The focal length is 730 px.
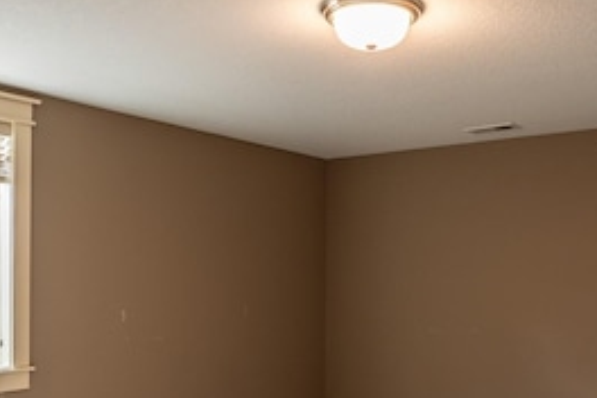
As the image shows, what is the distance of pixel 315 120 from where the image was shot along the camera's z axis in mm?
4105

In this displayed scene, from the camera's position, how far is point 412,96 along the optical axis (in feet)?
11.6

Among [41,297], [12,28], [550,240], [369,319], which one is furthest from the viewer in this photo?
[369,319]

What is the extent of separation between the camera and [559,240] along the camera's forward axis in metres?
4.21

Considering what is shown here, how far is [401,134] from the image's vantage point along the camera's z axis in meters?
4.45

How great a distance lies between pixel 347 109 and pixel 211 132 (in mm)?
1002

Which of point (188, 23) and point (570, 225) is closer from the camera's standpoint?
point (188, 23)

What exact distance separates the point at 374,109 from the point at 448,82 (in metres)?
0.61

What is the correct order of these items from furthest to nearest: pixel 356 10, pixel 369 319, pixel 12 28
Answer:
pixel 369 319
pixel 12 28
pixel 356 10

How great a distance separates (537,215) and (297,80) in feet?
6.10

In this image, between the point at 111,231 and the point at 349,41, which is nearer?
the point at 349,41

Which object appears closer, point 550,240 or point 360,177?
point 550,240

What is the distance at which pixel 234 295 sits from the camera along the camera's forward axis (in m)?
4.55

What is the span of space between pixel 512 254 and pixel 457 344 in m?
0.68

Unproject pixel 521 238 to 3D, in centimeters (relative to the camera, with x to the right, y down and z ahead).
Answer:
(136, 24, 436)

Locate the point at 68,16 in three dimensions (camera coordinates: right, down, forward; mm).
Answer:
(-752, -590, 2606)

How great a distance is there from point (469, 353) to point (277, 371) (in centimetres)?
128

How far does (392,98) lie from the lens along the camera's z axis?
3584mm

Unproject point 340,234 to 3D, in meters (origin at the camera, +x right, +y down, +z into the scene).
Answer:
(0.31, 0.26, 5.22)

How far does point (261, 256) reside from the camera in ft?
15.6

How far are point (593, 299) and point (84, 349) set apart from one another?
2796 millimetres

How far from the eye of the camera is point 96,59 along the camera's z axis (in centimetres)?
309

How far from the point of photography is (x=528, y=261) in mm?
4323
